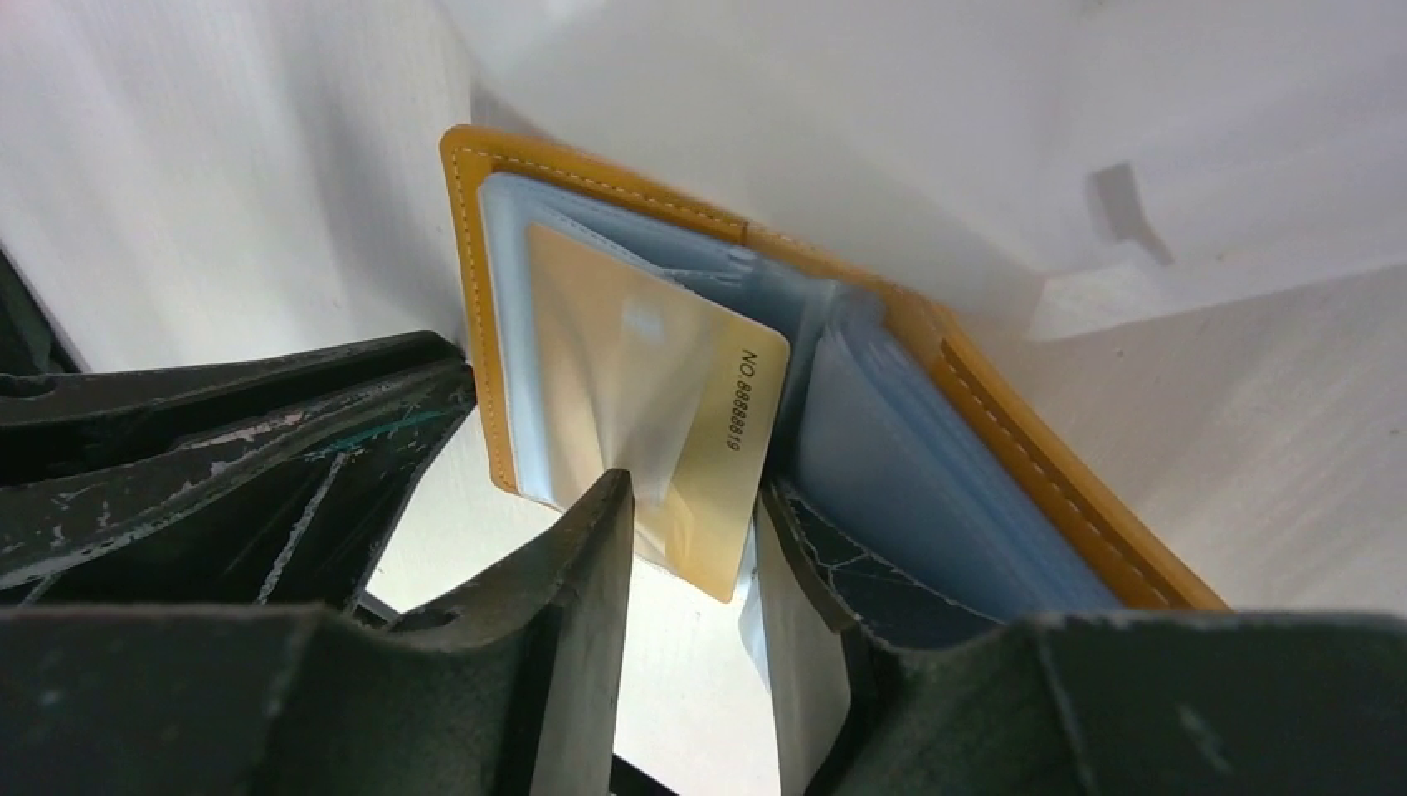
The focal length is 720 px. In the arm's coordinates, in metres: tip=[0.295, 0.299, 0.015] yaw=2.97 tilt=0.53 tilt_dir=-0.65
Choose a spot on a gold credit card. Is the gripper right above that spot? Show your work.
Gold credit card: pixel (661, 372)
Where the gripper would land: (692, 481)
Gap right in the picture ≈ -0.006 m
Gap up in the picture ≈ 0.027 m
Picture right, in the arm's axes = (cos(yaw), sin(yaw)) = (cos(2.97), sin(2.97)) = (-0.985, 0.171)
Picture up, in the arm's axes = (-sin(yaw), cos(yaw)) = (-0.171, -0.985)
Move = gap right × picture right + gap up × picture up = -0.006 × (-0.985, 0.171) + 0.027 × (-0.171, -0.985) = (0.001, -0.028) m
Goal = tip + move = (0.295, 0.299) + (0.001, -0.028) = (0.296, 0.271) m
Length of the move = √(0.001² + (-0.028)²) = 0.028 m
Lined up (within 0.02 m)? 0.028 ≥ 0.02, so no
